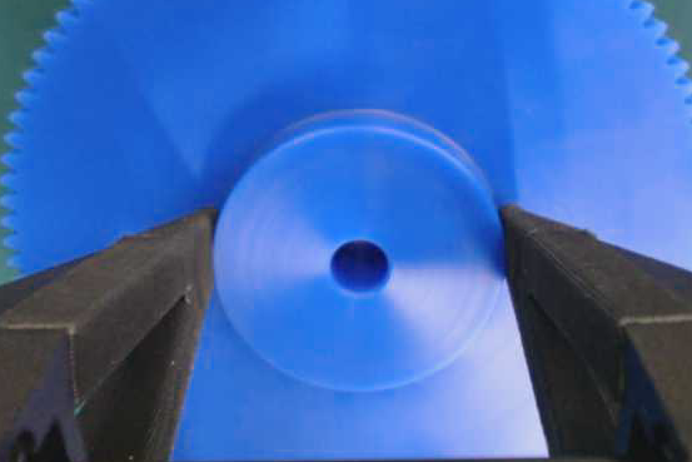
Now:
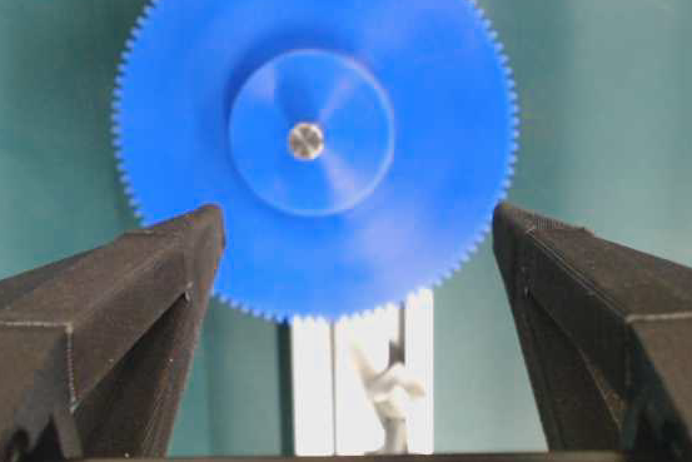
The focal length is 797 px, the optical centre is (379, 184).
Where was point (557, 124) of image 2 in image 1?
out of view
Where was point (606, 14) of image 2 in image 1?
out of view
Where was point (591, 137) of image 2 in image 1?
out of view
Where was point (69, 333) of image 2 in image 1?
on the gripper
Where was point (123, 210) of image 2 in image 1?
hidden
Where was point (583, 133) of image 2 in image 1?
out of view
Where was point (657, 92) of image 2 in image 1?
out of view
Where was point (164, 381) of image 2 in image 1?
on the gripper
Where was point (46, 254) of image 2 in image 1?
hidden
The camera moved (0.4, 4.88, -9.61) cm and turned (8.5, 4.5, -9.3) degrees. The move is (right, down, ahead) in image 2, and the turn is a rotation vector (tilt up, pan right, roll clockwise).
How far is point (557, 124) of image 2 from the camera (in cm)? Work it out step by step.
Match in image 1: out of view, so can't triangulate
Depth ≈ 35.4 cm
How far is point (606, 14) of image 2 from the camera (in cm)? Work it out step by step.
Match in image 1: out of view, so can't triangulate
Depth ≈ 34.5 cm
